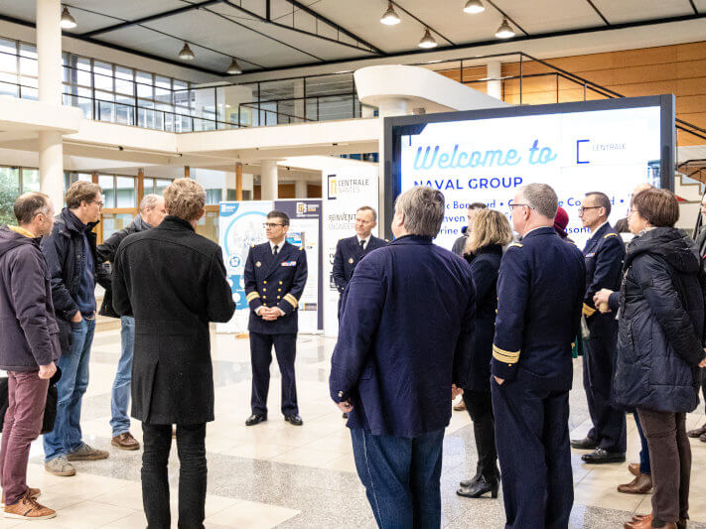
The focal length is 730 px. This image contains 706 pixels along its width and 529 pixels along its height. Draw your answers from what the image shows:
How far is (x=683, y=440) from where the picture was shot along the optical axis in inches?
130

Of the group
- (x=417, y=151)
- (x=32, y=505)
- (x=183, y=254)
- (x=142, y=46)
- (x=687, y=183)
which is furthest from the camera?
(x=142, y=46)

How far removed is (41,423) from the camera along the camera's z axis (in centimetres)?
372

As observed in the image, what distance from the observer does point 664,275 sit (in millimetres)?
3128

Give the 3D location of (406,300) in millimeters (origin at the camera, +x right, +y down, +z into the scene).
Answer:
(189, 126, 2556)

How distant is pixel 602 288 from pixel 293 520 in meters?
2.29

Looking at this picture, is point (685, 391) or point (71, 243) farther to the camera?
point (71, 243)

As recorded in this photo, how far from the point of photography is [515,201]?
3159 millimetres

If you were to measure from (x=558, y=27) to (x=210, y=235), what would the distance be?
10.1 m

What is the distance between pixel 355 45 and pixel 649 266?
59.0ft

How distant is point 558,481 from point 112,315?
261 cm

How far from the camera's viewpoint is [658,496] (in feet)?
10.5

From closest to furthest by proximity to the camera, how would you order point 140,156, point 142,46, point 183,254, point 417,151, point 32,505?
point 183,254, point 32,505, point 417,151, point 140,156, point 142,46

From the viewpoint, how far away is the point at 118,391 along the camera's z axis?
4908mm

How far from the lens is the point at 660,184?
6.11 m

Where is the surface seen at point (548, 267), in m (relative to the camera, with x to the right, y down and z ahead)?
(0.81, 0.01, 3.01)

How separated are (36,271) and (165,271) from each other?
91 cm

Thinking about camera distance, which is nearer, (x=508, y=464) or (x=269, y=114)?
(x=508, y=464)

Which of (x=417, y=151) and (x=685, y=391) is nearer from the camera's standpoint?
(x=685, y=391)

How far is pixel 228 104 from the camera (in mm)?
18317

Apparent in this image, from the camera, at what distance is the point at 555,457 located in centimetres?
308

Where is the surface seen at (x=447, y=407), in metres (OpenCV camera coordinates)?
(0.35, 0.52, 2.66)

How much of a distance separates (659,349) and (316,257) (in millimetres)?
8127
